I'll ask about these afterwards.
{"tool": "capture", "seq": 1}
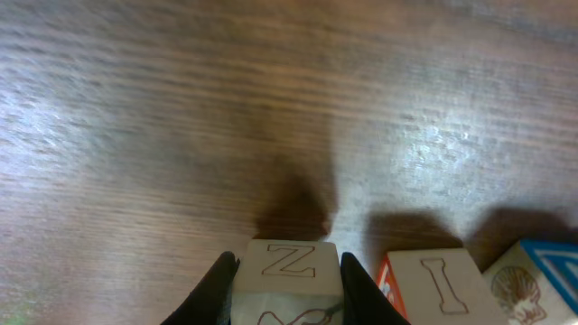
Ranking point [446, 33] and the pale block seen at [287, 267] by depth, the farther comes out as the pale block seen at [287, 267].
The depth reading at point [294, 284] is 3.2 inches.
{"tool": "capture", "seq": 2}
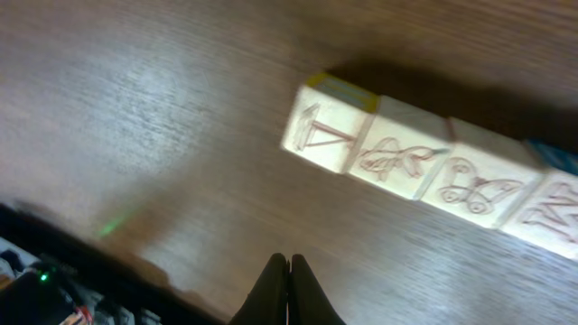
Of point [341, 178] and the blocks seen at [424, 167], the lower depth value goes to the blocks seen at [424, 167].
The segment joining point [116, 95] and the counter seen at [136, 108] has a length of 0.7 inches.
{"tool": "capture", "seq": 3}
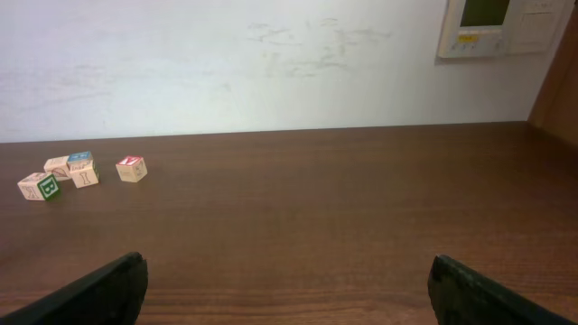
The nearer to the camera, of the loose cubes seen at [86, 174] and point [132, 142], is the loose cubes seen at [86, 174].
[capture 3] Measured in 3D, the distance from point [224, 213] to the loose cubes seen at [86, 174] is 9.6 inches.
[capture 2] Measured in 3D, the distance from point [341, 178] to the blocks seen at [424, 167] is 2.2 inches.
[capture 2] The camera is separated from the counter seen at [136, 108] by 7.7 inches.
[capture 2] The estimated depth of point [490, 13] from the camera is 4.4 inches.
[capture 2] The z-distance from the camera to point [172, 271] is 10.4 inches.
